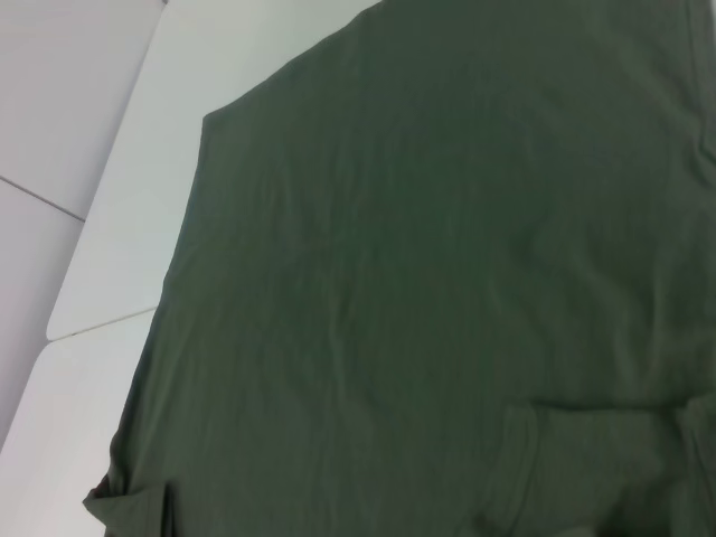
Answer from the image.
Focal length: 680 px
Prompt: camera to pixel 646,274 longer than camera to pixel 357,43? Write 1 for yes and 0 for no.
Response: 0

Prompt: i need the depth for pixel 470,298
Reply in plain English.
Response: Its depth is about 0.400 m.

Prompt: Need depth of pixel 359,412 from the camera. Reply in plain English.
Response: It's 0.421 m away.

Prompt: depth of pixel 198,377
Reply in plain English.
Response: Its depth is about 0.563 m.

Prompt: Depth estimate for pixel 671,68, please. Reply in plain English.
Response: Approximately 0.374 m.

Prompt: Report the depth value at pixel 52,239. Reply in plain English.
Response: I'd say 0.905 m.

